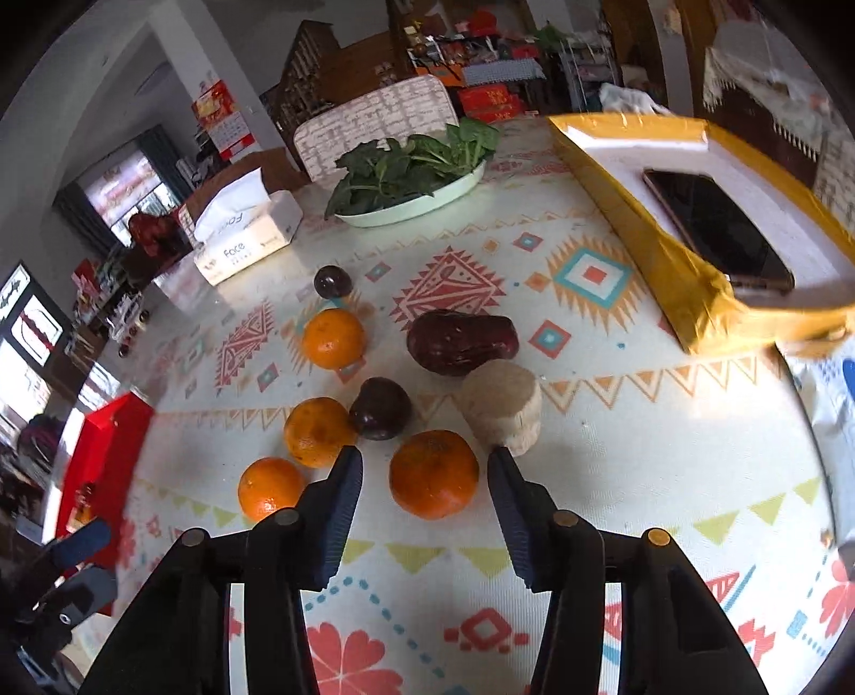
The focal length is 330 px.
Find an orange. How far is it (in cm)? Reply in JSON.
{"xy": [434, 475], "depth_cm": 10.4}
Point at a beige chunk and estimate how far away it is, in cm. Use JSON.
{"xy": [502, 409], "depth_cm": 10.7}
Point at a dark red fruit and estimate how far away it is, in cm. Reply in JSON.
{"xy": [461, 342], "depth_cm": 13.9}
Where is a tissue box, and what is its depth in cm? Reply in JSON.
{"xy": [246, 236], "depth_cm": 33.1}
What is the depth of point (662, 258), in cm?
12.0
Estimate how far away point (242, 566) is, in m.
0.060
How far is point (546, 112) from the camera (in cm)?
242.1
